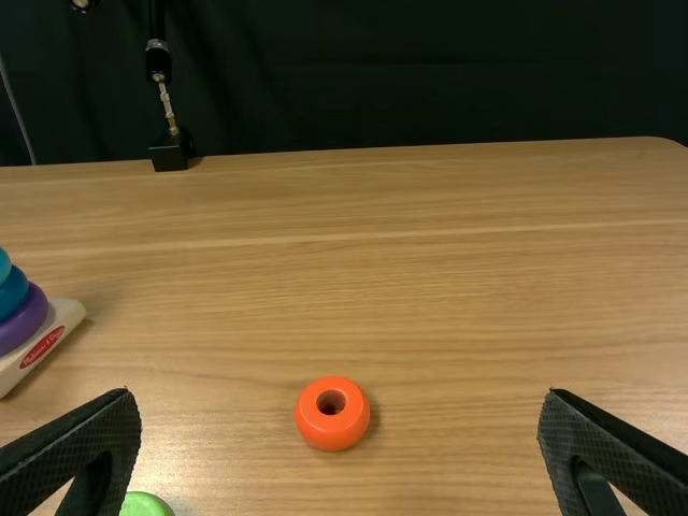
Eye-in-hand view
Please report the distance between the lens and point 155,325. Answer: 13.0 in.
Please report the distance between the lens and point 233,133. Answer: 28.0 in.
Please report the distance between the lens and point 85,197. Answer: 20.6 in.
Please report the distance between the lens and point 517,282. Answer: 13.8 in.
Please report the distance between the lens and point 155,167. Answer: 22.5 in.
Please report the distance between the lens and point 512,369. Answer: 11.0 in.
